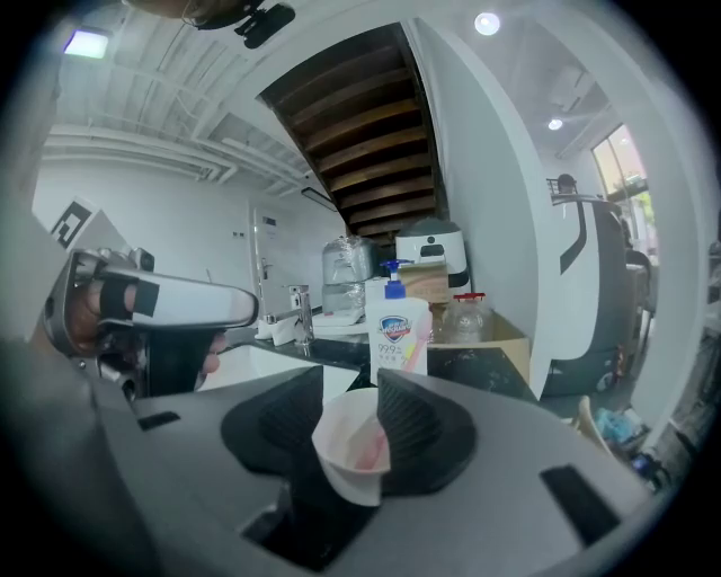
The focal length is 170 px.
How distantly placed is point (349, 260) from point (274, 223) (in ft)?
6.177

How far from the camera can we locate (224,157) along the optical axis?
1402 mm

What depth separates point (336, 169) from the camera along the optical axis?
1.607 metres

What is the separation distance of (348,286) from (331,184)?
1.252 meters

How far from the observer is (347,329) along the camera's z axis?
1.025 metres

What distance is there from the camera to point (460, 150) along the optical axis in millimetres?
890

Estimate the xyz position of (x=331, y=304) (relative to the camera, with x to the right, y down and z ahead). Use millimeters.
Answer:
(-232, 164, 1592)

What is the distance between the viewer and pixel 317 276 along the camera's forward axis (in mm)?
3479

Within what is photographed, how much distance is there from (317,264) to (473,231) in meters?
2.954

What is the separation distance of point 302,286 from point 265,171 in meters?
2.678

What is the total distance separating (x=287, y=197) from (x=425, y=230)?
2.749 meters

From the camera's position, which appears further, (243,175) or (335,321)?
(243,175)

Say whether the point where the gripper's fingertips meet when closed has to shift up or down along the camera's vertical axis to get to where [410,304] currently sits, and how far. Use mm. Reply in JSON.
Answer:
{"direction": "up", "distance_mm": 31}

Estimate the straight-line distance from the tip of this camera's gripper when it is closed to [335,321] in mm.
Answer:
1009

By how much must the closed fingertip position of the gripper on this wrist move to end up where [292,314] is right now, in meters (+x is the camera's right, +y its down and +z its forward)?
(-0.158, 0.018, 0.315)

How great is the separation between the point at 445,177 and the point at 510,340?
6.446ft

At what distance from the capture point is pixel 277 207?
103.24 inches

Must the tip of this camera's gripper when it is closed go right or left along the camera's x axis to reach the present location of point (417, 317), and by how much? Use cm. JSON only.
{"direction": "right", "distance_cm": 8.3}

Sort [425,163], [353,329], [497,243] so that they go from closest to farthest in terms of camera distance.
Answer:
1. [497,243]
2. [353,329]
3. [425,163]

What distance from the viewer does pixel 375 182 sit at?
5.711 ft

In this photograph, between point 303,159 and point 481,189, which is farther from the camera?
point 303,159

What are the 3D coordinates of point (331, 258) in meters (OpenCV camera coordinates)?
(-0.223, -0.263, 1.525)

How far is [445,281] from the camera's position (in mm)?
906

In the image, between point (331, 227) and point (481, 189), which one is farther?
point (331, 227)

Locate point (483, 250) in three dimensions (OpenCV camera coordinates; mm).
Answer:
(779, -225, 884)

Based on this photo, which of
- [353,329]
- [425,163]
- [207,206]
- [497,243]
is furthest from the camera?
[207,206]

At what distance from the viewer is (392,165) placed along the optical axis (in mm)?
1514
